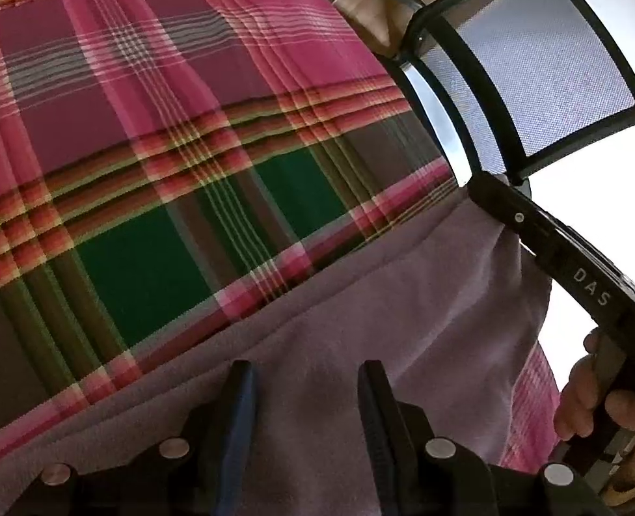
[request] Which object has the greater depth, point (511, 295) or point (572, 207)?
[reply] point (572, 207)
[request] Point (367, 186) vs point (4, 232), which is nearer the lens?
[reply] point (4, 232)
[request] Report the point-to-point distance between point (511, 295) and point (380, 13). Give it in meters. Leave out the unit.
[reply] 0.973
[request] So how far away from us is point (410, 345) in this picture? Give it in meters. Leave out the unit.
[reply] 0.161
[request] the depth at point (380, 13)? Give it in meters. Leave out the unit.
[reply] 0.912
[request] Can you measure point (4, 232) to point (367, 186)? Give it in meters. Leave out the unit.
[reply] 0.163
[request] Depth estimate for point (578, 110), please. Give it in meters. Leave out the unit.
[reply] 0.597
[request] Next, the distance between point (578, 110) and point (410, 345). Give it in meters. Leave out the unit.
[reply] 0.703
